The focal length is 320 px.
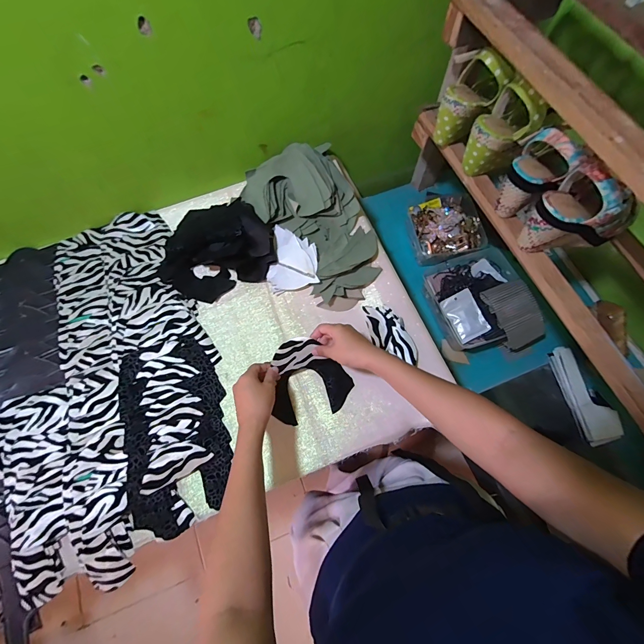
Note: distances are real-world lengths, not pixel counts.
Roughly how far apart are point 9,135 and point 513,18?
2.461ft

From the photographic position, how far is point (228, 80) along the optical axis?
1.755 feet

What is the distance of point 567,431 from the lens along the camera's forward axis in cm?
66.1

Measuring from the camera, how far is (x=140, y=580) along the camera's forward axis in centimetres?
122.7

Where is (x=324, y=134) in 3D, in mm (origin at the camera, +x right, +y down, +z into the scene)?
(6, -402, 697)

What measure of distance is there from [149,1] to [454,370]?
789 millimetres

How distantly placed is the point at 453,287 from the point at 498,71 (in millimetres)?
372

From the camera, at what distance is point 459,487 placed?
44.1 cm

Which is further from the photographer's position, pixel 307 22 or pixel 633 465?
pixel 633 465

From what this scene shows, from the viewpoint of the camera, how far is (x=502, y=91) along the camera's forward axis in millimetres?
507

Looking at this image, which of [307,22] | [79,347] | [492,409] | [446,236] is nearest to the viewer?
[492,409]

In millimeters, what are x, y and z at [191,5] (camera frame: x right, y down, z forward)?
(-180, -436, 448)

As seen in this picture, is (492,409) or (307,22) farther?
(307,22)

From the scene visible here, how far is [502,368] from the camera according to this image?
0.708 meters

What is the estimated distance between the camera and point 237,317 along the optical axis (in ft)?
2.046

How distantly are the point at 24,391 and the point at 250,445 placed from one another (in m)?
0.445

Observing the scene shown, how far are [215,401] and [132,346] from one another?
0.186m

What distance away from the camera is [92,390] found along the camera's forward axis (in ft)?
1.843

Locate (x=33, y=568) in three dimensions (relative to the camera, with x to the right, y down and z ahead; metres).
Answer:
(-0.424, 0.362, 0.477)

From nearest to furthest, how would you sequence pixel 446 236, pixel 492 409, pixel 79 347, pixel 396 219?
1. pixel 492 409
2. pixel 79 347
3. pixel 446 236
4. pixel 396 219

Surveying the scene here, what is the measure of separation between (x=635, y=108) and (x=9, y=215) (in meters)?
1.176

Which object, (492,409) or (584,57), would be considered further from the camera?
(584,57)

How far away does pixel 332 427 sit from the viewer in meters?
0.559
